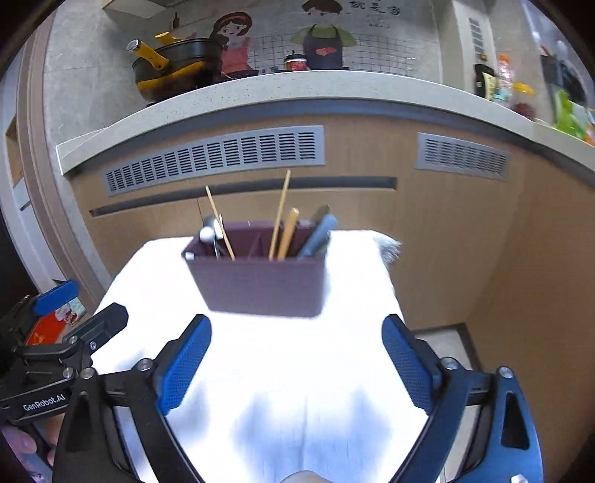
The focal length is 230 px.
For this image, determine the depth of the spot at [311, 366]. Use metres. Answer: around 0.25m
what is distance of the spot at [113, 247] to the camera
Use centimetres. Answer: around 58cm
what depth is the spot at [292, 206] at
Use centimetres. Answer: around 48cm
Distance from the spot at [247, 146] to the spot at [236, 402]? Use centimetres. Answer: around 42cm
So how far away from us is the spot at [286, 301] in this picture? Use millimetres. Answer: around 290mm
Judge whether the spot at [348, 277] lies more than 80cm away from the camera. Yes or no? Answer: no
